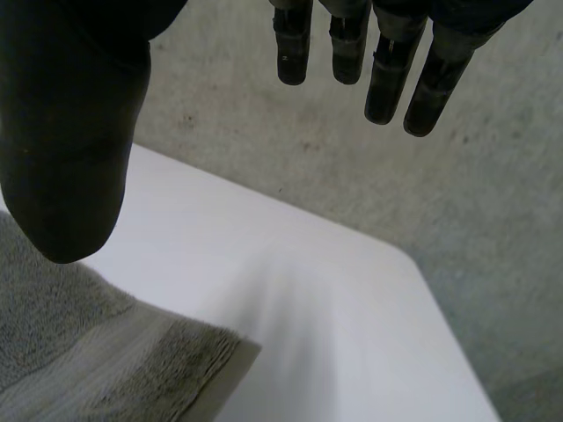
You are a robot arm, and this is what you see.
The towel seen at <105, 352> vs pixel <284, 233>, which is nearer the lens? towel seen at <105, 352>
